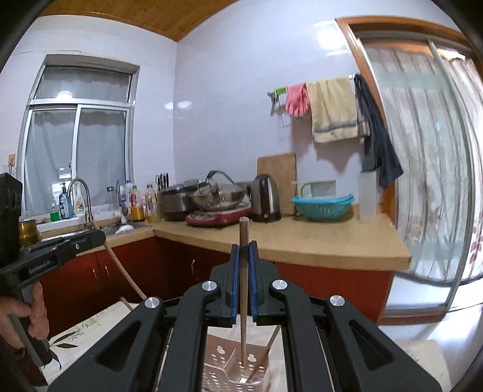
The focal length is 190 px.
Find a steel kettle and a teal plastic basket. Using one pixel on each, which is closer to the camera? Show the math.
Steel kettle: pixel (265, 199), depth: about 86.5 cm
Teal plastic basket: pixel (316, 208), depth: about 74.5 cm
Compare the depths: 74.5 < 86.5
Closer: teal plastic basket
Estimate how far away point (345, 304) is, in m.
0.061
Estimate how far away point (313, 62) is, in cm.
84.2
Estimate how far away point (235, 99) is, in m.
1.217
